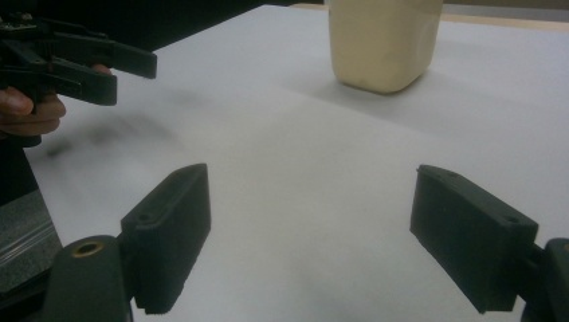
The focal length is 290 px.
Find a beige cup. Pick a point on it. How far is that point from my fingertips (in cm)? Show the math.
Where the fingertips would meet: at (307, 178), depth ≈ 11.2 cm
Beige cup: at (381, 30), depth ≈ 24.2 cm
Ahead = object depth − fingertip depth = 24.2 − 11.2 = 13.0 cm
Right of the fingertips ≈ 7.3 cm
Down from the fingertips ≈ -11.6 cm
Total distance = √(ahead² + right² + down²) = √(13.0² + 7.3² + (-11.6)²) = 18.9 cm
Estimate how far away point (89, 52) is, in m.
0.265
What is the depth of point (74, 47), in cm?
25.9
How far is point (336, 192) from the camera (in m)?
0.203
